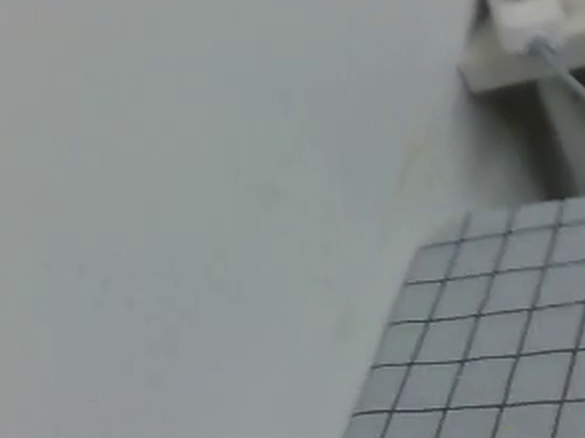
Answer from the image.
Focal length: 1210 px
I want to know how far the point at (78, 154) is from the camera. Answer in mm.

623 millimeters

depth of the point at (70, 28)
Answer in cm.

62.4 centimeters

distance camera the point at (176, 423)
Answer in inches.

26.9 inches

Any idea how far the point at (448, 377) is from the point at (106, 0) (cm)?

38.1 centimeters

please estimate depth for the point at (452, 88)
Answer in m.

1.083 meters

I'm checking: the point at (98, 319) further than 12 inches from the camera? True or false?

True

